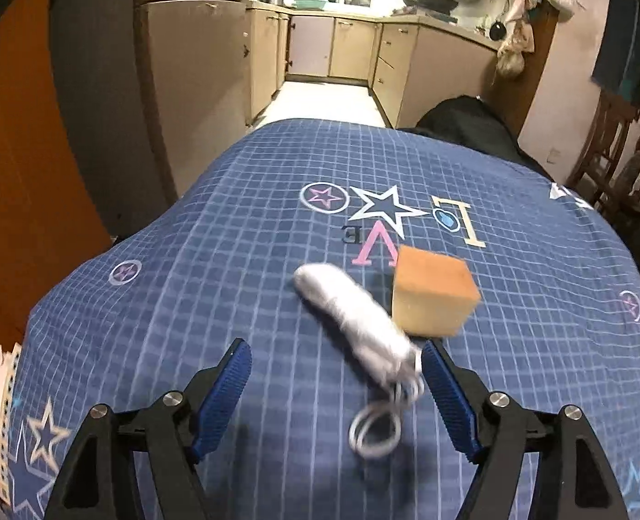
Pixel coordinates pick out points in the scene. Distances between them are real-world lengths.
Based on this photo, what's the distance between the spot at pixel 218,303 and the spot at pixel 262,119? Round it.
about 179 cm

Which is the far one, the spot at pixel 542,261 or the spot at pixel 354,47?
the spot at pixel 354,47

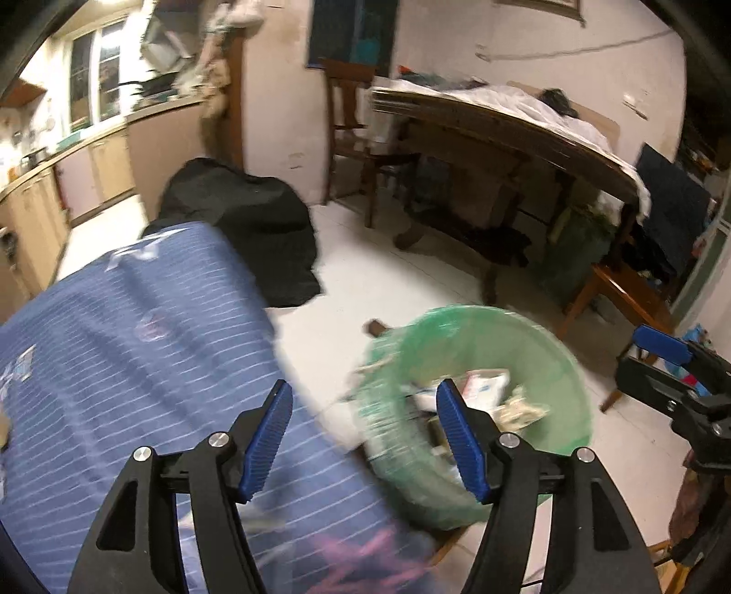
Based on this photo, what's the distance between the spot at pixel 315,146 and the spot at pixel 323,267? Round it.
about 81 cm

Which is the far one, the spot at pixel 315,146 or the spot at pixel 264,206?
the spot at pixel 315,146

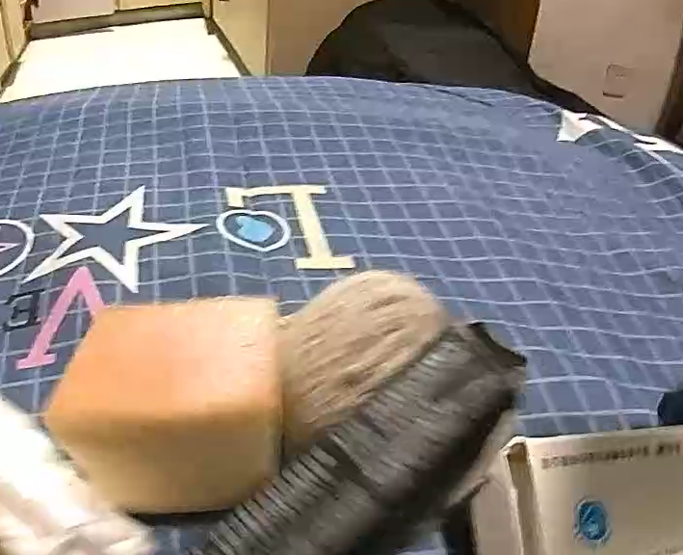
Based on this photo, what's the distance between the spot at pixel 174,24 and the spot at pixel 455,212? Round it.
about 271 cm

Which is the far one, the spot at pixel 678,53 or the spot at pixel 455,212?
the spot at pixel 678,53

